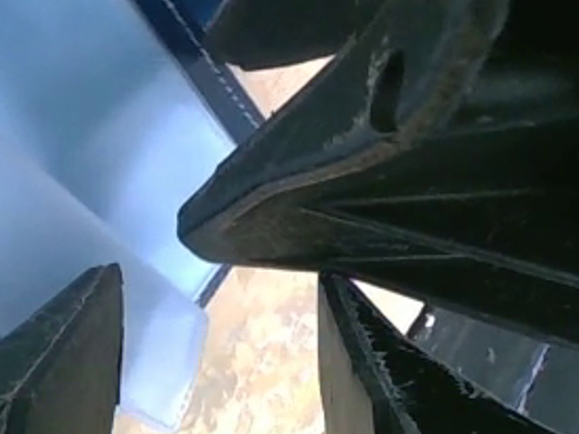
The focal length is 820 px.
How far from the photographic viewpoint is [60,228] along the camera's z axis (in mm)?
153

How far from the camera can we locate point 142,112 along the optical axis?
0.17 m

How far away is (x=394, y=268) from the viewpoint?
0.14 m

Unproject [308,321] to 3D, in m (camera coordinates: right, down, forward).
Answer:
(0.005, 0.028, 0.230)

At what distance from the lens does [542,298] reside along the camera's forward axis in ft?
0.41

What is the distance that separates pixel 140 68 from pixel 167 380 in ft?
0.21

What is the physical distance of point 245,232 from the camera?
132 millimetres

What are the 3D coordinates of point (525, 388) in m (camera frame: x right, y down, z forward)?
(0.086, 0.062, 0.308)

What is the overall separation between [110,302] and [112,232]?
0.03 metres

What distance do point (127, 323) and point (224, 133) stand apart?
0.157 ft

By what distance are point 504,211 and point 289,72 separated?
112 mm

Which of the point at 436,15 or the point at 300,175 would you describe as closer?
the point at 436,15

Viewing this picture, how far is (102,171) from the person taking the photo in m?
0.16

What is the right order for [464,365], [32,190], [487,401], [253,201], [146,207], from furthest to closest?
[464,365] → [146,207] → [32,190] → [253,201] → [487,401]

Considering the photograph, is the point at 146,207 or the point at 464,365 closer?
the point at 146,207

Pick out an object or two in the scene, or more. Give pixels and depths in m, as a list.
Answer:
- holder (158, 346): 0.171 m

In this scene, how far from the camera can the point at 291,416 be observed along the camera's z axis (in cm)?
22.9

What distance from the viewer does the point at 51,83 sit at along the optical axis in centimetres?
15.3
